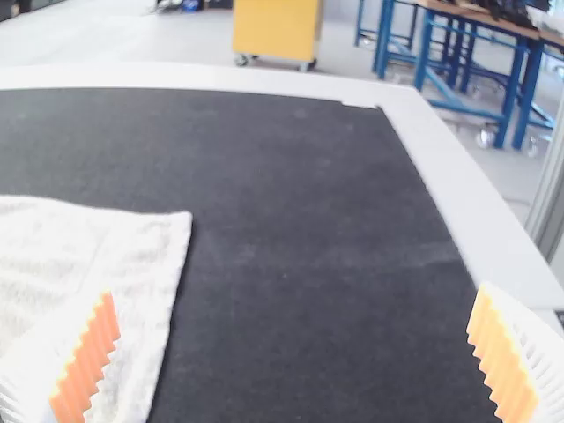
What's the z-distance of point (77, 160) from the camera? [centimetres]
Answer:
Its depth is about 58.3 cm.
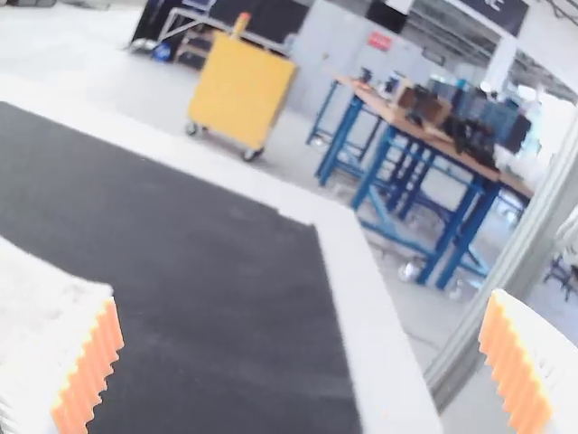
What's the z-distance of point (522, 243) from the camera? [centimetres]
Answer:
Its depth is about 99.9 cm.
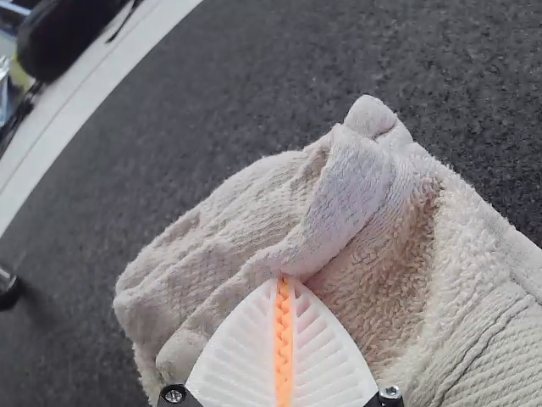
What's the z-distance of point (94, 258) from the camera? [centimetres]
Answer:
Its depth is about 24.2 cm.
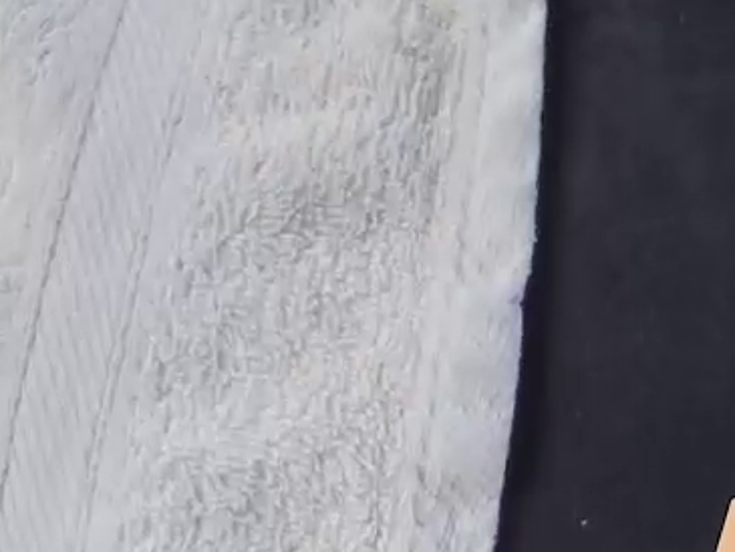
What's the z-distance of point (603, 393) from the camera? [centimetres]
Answer:
Its depth is about 18.2 cm.
